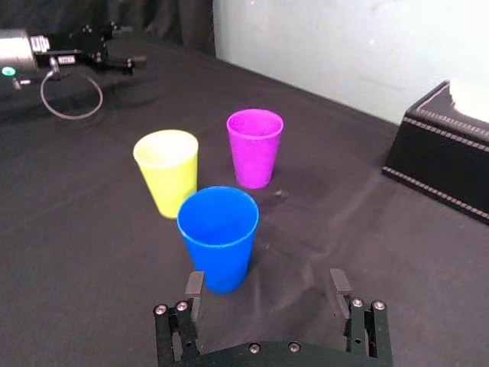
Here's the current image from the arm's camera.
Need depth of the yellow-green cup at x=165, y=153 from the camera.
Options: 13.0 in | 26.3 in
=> 13.0 in
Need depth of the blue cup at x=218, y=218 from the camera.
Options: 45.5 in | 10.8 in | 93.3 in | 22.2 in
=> 10.8 in
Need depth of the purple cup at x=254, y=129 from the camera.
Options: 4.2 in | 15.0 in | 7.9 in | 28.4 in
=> 15.0 in
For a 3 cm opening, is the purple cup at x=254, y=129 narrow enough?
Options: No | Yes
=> No
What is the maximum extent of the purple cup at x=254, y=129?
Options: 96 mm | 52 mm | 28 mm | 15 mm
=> 96 mm
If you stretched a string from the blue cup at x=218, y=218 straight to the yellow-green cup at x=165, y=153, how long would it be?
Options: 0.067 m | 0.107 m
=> 0.107 m
